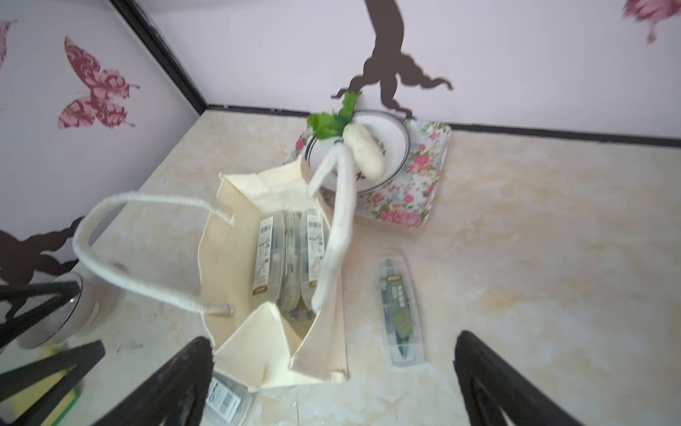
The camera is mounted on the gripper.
Between the spot at (477, 357) and the canvas bag @ (251, 360), the one more in the foreground is the spot at (477, 357).
The direct distance between the spot at (600, 188) and the spot at (39, 234) works out to 1025 mm.
In this image, the depth of the spot at (545, 85) is roughly 411 mm.
In terms of distance to the camera, between the spot at (105, 97) and the spot at (246, 400) the larger belongs to the spot at (105, 97).
